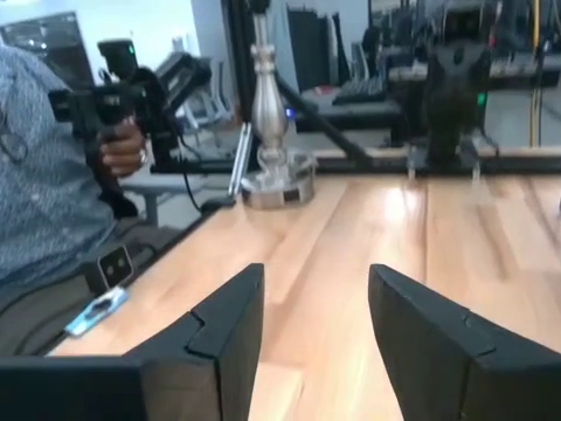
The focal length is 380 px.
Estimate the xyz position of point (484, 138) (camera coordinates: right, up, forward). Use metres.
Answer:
(0.371, 0.130, 0.679)

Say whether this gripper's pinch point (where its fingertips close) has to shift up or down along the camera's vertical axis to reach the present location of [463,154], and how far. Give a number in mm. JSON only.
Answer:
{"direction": "up", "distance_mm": 118}

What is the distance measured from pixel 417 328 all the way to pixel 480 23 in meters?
0.511

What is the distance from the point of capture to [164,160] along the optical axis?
878 millimetres

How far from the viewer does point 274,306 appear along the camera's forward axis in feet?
1.264

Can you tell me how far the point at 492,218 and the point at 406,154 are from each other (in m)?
0.284

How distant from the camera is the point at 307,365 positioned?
30.7 cm

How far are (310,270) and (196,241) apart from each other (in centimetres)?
18.9

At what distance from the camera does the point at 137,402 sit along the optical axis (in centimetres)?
3.6

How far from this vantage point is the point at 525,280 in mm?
375

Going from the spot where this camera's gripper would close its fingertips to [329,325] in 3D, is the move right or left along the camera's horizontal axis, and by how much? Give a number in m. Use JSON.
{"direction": "right", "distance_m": 0.032}

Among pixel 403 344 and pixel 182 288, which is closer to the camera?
pixel 403 344

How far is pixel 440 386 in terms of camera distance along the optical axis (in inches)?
2.74

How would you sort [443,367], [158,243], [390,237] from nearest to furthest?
[443,367] → [390,237] → [158,243]

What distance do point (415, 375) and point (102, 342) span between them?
36.2cm

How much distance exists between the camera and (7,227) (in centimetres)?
51.1

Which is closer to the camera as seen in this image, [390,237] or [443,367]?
[443,367]

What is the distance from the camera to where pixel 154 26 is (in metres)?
3.617

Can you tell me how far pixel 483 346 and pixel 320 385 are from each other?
25.3 centimetres

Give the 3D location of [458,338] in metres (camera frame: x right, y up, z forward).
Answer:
(0.031, -0.022, 0.065)

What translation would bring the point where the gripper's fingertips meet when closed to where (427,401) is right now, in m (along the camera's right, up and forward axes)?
(0.017, -0.019, -0.034)

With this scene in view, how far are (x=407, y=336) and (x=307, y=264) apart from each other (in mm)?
372

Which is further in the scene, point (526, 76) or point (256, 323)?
point (526, 76)

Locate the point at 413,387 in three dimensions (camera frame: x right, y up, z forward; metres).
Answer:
(0.029, -0.038, 0.080)

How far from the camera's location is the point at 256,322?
0.293ft

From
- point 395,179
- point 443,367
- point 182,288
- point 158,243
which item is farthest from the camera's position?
point 395,179

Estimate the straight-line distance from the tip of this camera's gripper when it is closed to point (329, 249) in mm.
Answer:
375
